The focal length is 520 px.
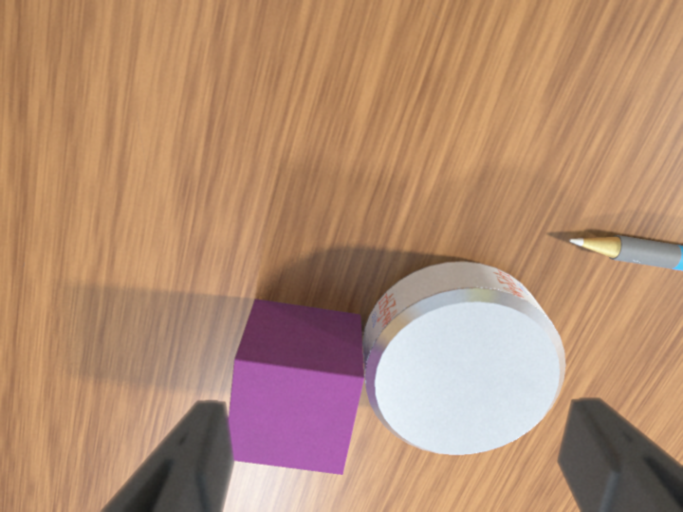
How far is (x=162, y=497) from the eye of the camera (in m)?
0.08

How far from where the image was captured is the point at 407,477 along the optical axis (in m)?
0.29

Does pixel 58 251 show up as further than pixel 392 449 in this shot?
No

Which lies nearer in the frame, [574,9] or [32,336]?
[574,9]

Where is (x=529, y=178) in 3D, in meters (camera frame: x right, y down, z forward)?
(0.080, -0.033, 0.222)

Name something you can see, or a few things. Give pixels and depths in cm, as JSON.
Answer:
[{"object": "can", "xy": [461, 358], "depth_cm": 21.5}, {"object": "block", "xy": [296, 387], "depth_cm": 20.2}]

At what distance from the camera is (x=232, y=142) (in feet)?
0.71

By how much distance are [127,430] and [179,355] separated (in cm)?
5.7

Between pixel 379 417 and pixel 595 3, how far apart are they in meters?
0.19

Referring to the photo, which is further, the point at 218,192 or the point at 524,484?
the point at 524,484

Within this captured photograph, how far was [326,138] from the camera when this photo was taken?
0.706ft

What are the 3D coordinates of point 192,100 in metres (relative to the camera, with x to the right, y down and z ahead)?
(-0.060, -0.062, 0.210)

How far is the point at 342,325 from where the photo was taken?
9.22 inches

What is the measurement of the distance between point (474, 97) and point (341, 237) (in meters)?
0.08

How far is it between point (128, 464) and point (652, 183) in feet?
0.96

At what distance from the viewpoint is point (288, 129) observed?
0.702ft

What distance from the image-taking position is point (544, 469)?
0.931ft

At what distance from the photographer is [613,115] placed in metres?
0.21
